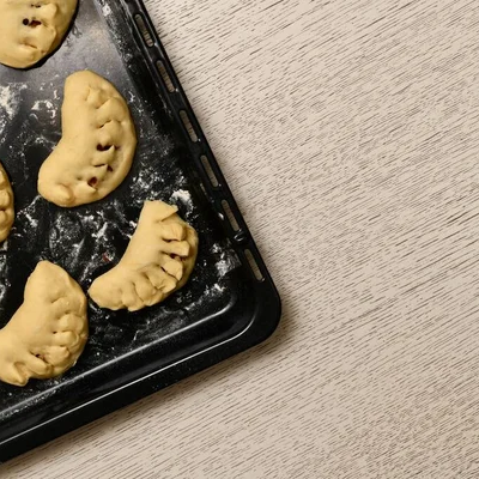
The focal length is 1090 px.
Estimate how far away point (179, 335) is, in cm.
78.9
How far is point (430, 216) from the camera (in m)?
0.790
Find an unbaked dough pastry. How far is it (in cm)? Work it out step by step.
Position in the image: (89, 144)
Edges: (72, 206), (104, 79)
Span in the image = sqrt((104 - 72)^2 + (206 - 79)^2) = 131 px
Actual span ≈ 9.2 cm
Distance = focal length * actual span / span in the image = 1090 * 9.2 / 131 = 76.5 cm
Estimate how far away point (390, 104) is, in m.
0.782
